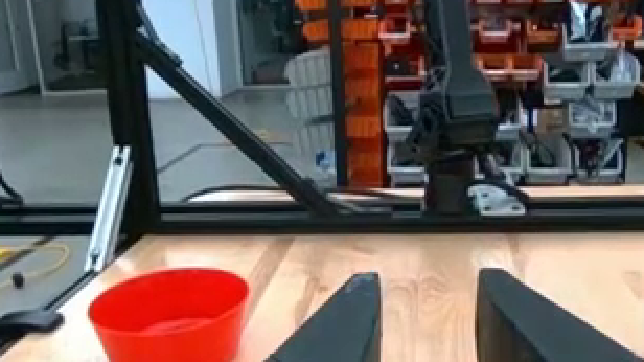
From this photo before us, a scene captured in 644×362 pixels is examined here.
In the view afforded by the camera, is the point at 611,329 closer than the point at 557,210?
Yes

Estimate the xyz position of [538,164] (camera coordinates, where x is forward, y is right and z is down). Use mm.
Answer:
(2145, 699, -54)

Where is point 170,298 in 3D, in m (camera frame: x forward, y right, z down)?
(0.558, -0.123, 0.095)

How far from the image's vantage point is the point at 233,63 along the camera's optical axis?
474.1 cm

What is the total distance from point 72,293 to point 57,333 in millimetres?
84

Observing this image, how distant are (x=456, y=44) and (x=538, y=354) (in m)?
0.670

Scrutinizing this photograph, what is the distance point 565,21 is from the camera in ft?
6.910

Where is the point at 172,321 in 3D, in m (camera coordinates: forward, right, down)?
(0.557, -0.121, 0.114)

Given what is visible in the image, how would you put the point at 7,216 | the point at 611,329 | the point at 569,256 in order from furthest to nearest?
the point at 7,216 → the point at 569,256 → the point at 611,329

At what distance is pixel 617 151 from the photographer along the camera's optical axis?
208.4 centimetres

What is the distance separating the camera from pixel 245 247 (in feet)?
2.467

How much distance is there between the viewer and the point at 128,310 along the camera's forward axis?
536mm

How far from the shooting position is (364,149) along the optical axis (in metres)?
2.614

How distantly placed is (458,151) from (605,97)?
153.9cm

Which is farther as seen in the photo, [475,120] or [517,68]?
[517,68]

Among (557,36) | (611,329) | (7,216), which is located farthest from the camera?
(557,36)

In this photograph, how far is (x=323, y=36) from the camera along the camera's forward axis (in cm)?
271.8

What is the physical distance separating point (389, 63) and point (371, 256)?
1909mm

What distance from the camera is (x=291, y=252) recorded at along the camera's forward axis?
0.729 metres

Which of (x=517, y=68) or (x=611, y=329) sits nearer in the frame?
(x=611, y=329)

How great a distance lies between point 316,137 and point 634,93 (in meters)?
1.202

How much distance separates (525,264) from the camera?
2.168ft

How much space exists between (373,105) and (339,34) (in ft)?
0.979
